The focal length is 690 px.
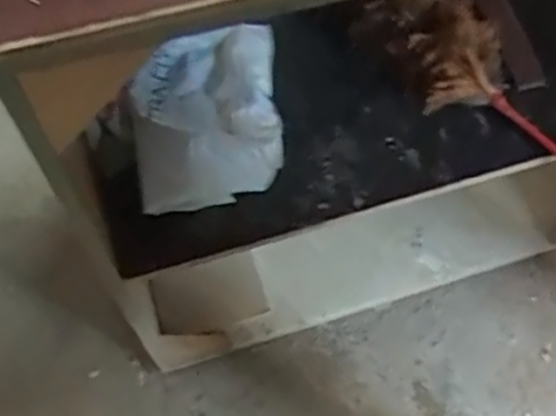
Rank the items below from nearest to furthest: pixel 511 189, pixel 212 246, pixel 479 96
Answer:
pixel 212 246, pixel 479 96, pixel 511 189

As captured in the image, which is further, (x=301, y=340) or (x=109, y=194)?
(x=301, y=340)

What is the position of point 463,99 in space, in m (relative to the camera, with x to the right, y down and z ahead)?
(0.265, -0.154, 0.968)

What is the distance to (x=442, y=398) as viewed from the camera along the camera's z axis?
4.050 feet

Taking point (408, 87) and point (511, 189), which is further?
point (511, 189)

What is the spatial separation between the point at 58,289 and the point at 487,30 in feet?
3.084

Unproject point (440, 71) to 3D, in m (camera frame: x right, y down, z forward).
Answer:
(0.223, -0.189, 0.936)

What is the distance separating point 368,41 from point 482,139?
0.737 feet

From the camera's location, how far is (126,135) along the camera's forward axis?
925 millimetres

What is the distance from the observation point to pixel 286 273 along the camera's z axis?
1239mm

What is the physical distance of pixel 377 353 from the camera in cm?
126.2

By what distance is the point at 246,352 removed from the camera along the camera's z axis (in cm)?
124.1

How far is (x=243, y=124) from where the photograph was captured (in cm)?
91.7

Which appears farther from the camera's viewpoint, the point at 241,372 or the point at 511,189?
the point at 511,189

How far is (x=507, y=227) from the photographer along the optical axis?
1.341m

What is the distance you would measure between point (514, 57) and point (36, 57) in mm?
725

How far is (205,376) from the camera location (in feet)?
3.982

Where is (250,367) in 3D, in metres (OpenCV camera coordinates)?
(-0.048, 0.284, 1.236)

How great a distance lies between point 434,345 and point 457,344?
0.046 meters

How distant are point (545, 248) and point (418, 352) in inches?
13.37

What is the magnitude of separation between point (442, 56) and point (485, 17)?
13.2 centimetres

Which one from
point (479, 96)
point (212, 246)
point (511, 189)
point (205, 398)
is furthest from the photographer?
point (511, 189)

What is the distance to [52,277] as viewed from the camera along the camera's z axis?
138.6 cm
